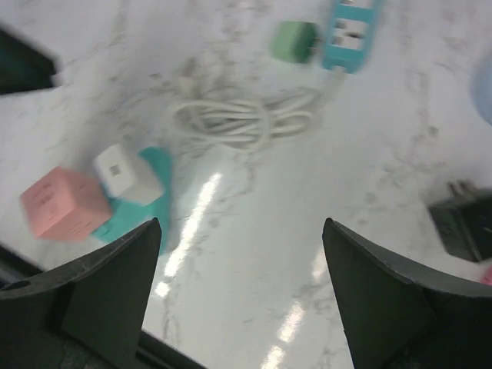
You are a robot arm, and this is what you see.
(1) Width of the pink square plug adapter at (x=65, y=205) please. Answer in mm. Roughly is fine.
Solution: 90 millimetres
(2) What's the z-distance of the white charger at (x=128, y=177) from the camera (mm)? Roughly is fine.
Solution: 304 millimetres
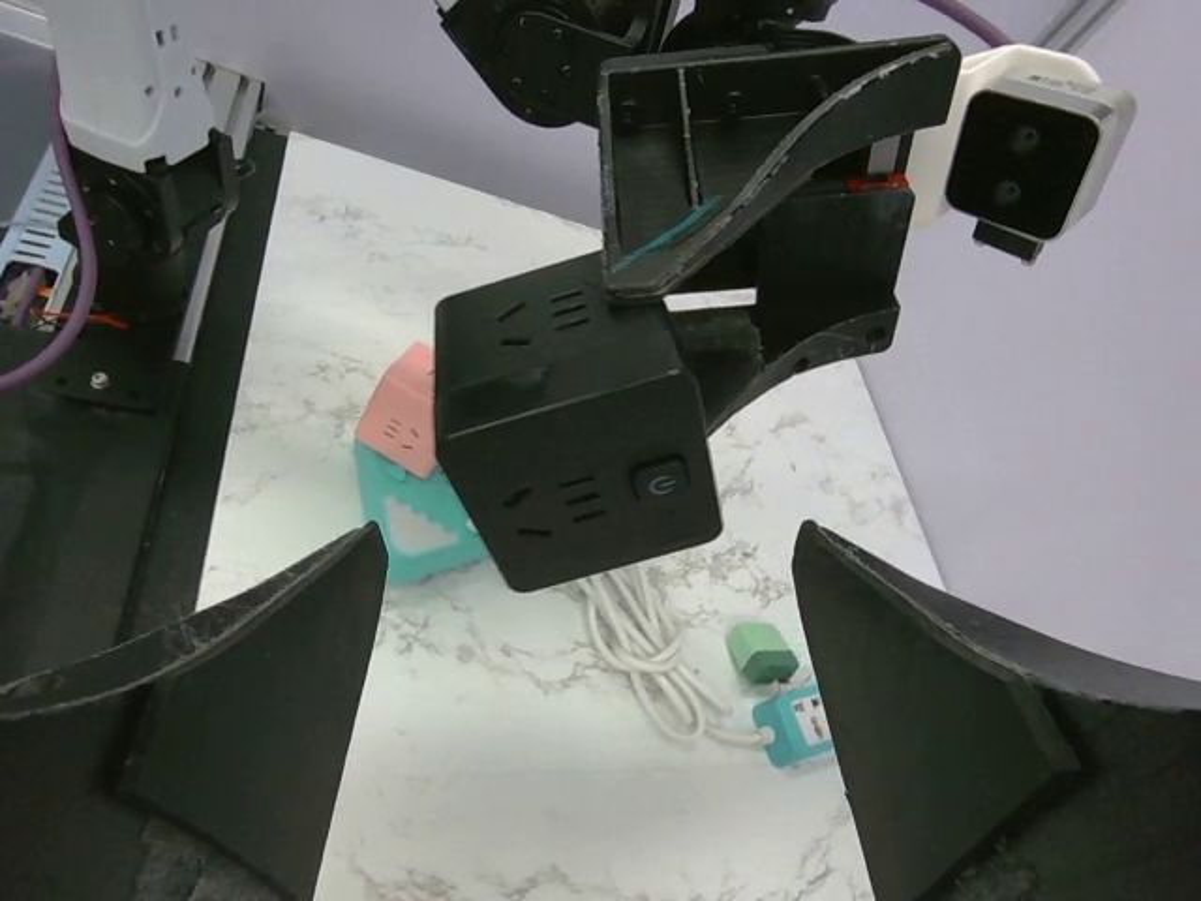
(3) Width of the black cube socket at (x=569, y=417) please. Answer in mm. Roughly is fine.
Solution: 56 millimetres
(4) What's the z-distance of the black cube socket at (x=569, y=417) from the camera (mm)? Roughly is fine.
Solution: 154 millimetres
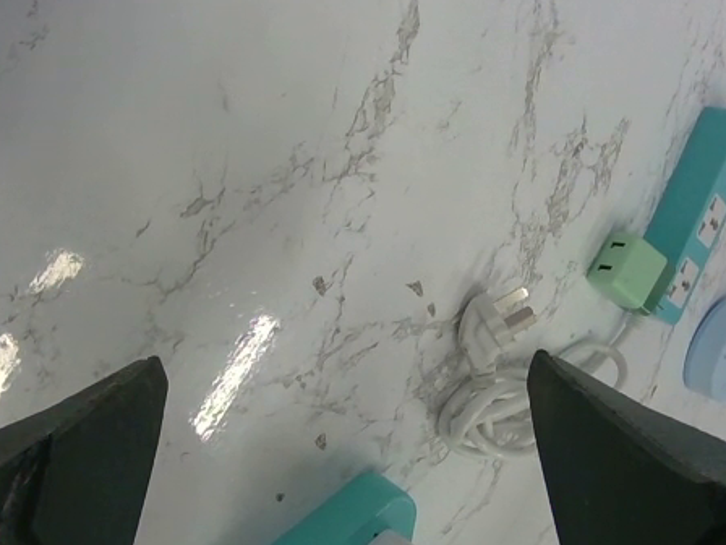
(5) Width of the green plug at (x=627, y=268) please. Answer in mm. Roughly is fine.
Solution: 42 millimetres
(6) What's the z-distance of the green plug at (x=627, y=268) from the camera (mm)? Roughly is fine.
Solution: 413 millimetres
